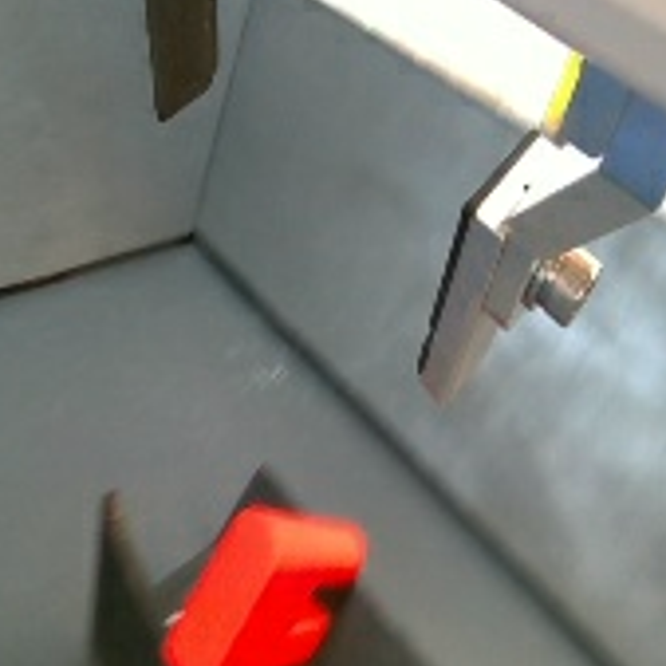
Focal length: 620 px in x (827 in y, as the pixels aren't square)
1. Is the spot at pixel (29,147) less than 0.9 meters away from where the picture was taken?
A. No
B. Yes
B
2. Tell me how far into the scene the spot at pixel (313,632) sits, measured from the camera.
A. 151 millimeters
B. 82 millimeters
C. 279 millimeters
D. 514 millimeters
C
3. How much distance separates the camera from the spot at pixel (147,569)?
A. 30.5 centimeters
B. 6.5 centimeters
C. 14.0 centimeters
A
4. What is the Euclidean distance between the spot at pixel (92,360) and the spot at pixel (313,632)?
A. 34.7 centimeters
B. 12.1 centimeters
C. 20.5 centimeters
C
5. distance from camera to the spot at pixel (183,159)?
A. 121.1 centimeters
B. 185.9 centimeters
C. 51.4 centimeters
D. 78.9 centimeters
C
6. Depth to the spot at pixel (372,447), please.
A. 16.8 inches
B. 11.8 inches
A
